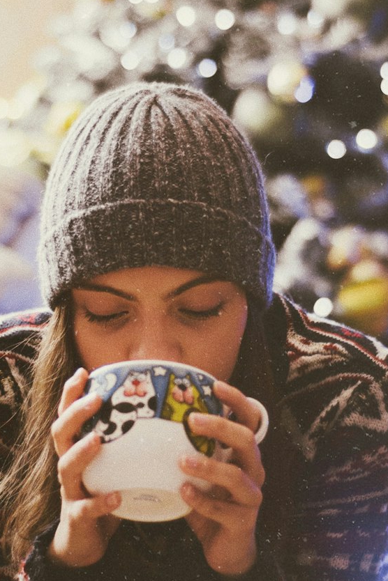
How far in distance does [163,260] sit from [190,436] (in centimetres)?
23

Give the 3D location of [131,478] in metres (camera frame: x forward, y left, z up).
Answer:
(0.83, 0.04, -0.13)

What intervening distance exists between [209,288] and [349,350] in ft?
0.68

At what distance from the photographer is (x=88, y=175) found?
3.49ft

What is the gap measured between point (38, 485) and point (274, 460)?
0.22 m

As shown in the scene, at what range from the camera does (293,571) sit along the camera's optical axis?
3.72 feet

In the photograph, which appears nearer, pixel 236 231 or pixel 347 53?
pixel 236 231

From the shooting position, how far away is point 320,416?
45.6 inches

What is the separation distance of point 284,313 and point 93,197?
0.29 metres

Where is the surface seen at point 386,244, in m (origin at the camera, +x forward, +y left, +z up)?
(2.40, -0.37, 0.09)

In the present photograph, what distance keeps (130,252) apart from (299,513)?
0.30 meters

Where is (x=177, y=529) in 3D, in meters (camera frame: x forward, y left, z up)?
(1.14, 0.01, -0.22)

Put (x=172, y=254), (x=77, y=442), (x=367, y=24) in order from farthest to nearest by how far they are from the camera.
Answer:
(x=367, y=24) > (x=172, y=254) > (x=77, y=442)

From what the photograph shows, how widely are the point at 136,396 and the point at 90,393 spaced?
4 cm

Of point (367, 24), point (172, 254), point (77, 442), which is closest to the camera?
point (77, 442)

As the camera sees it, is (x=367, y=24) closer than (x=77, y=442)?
No

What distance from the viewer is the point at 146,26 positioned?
104 inches

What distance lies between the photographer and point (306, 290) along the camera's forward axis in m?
2.40

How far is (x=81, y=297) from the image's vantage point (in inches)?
42.1

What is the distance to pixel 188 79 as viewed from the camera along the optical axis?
8.31ft

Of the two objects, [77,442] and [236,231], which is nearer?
[77,442]

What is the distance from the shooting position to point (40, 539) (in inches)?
39.8

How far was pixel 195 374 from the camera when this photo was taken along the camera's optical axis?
86cm
